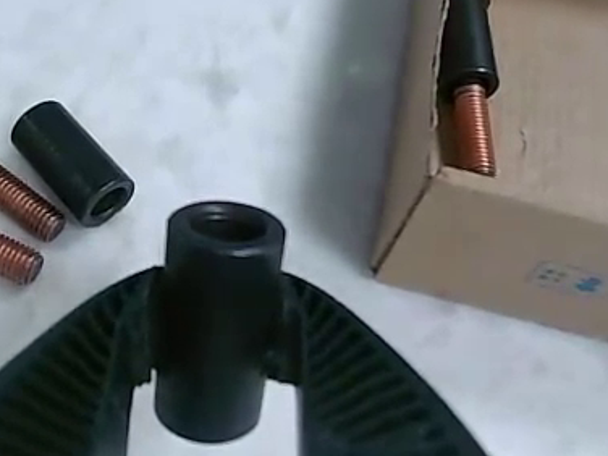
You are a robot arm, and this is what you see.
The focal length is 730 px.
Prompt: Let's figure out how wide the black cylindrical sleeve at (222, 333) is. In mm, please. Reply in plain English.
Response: Somewhere near 20 millimeters.

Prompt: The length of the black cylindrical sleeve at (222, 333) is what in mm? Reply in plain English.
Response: 41 millimeters, roughly.

